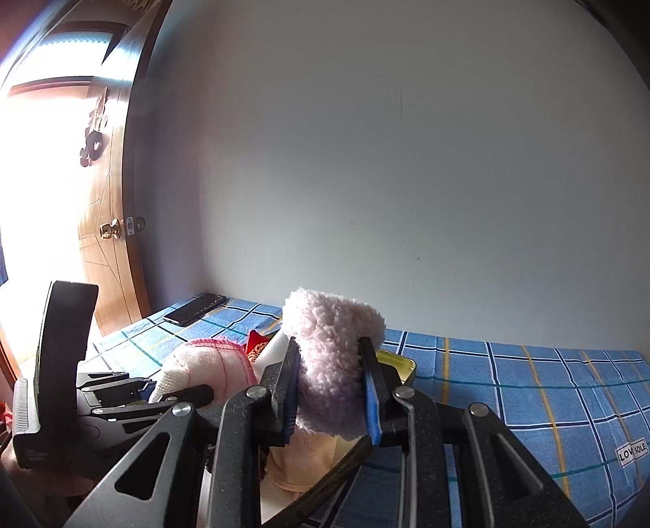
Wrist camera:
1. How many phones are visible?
There is one phone visible.
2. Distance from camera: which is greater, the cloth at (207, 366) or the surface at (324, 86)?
the surface at (324, 86)
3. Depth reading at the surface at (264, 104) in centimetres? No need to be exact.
42 cm
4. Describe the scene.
A black two-jawed gripper holds a fluffy, pale item above a surface covered with blue plaid fabric. Nearby are a white and pink knitted item, a yellowish container and a dark phone. Behind them are a plain wall and an open wooden door with bright light coming through.
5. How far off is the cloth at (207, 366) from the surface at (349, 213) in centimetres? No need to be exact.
33 cm
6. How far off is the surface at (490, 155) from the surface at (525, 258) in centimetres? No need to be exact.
17 cm
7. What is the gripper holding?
A fluffy, pale pinkish-white item
